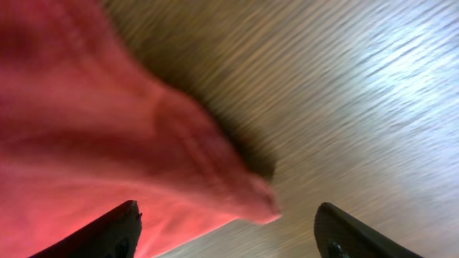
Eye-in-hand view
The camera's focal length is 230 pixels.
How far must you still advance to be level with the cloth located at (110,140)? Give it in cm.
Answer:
About 2.0 centimeters
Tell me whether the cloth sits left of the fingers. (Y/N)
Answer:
Y
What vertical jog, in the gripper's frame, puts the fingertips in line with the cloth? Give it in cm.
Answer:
2.2 centimeters up
